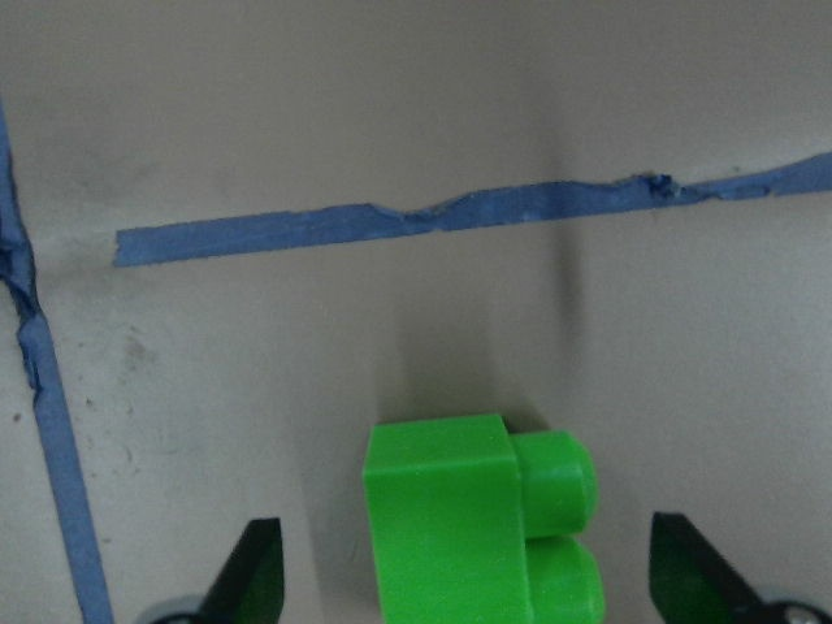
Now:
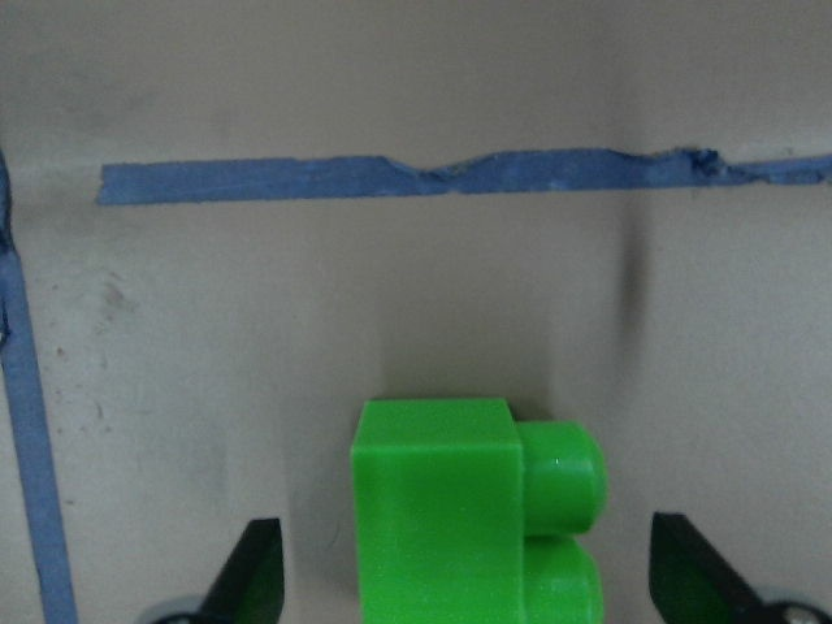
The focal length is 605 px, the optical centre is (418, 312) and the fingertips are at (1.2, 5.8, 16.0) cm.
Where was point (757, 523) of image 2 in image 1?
[742, 511]
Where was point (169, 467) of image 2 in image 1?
[197, 501]
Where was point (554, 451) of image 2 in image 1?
[546, 459]
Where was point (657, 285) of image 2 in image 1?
[629, 300]
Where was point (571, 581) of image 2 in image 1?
[573, 579]
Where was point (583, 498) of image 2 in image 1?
[575, 500]
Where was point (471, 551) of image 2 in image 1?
[478, 557]
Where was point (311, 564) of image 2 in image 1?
[335, 579]
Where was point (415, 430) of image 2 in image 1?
[419, 451]
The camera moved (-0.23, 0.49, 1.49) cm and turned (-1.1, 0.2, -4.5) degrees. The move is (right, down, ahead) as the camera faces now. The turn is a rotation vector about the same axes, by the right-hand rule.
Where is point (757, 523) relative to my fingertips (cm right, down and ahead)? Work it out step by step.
Match in image 1: (742, 511)
Lens distortion: small
With the camera's turn undone = (742, 511) rotated by (1.1, -0.2, 4.5) degrees = (721, 522)
Parallax in x = 721 − 757 = -36 px
Pixels from centre = 721 − 418 = 303 px
Depth = (focal length × move right − pixels from centre × move ahead) / parallax = (605 × (-0.23) − 303 × 1.49) / (-36) = (-139.15 − 451.47) / (-36) = -590.62 / (-36) = 16.4 cm
Right of the camera = (x − centre x) × depth / focal length = (757 − 418) × 16.4 / 605 = 9.2 cm
Down from the camera = (y − centre y) × depth / focal length = (523 − 312) × 16.4 / 605 = 5.7 cm
Offset = (right, down, depth) − fingertips = (9.2, 5.7, 16.4) − (1.2, 5.8, 16.0) = (8.0, -0.1, 0.4) cm
Between the fingers? no
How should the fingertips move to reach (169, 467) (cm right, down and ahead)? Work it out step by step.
Match in image 1: (197, 501)
Lens distortion: small
With the camera's turn undone = (197, 501) rotated by (1.1, -0.2, 4.5) degrees = (182, 471)
Parallax in x = 182 − 169 = 13 px
Pixels from centre = 182 − 418 = -236 px
Depth = (focal length × move right − pixels from centre × move ahead) / parallax = (605 × (-0.23) − (-236) × 1.49) / 13 = (-139.15 − (-351.64)) / 13 = 212.49 / 13 = 16.3 cm
Right of the camera = (x − centre x) × depth / focal length = (169 − 418) × 16.3 / 605 = -6.7 cm
Down from the camera = (y − centre y) × depth / focal length = (467 − 312) × 16.3 / 605 = 4.2 cm
Offset = (right, down, depth) − fingertips = (-6.7, 4.2, 16.3) − (1.2, 5.8, 16.0) = (-7.9, -1.6, 0.3) cm
Between the fingers? no
